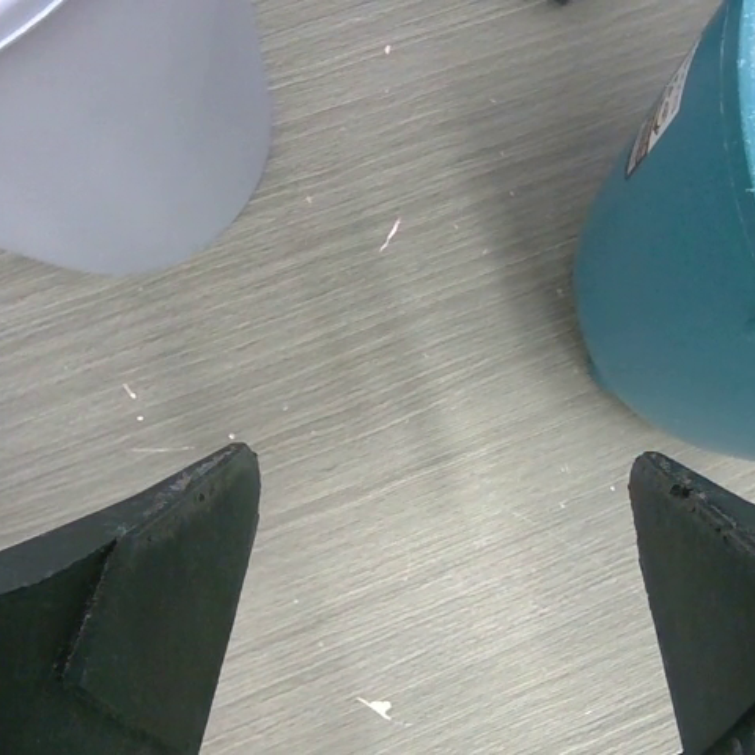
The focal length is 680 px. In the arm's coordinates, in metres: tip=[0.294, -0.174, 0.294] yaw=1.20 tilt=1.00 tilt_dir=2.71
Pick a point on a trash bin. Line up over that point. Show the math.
Trash bin: at (44, 125)
Going straight down, the gripper lands at: (406, 463)
Gap right in the picture ≈ -0.118 m
Gap up in the picture ≈ 0.103 m
Picture right, in the arm's axes = (cos(yaw), sin(yaw)) = (cos(1.20), sin(1.20)) = (0.362, 0.932)
Picture up, in the arm's axes = (-sin(yaw), cos(yaw)) = (-0.932, 0.362)
Move = gap right × picture right + gap up × picture up = -0.118 × (0.362, 0.932) + 0.103 × (-0.932, 0.362) = (-0.139, -0.073) m
Goal = tip + move = (0.294, -0.174) + (-0.139, -0.073) = (0.155, -0.247) m
Length of the move = √((-0.139)² + (-0.073)²) = 0.157 m
Lined up before the move (within 0.02 m)? 0.157 ≥ 0.02, so no
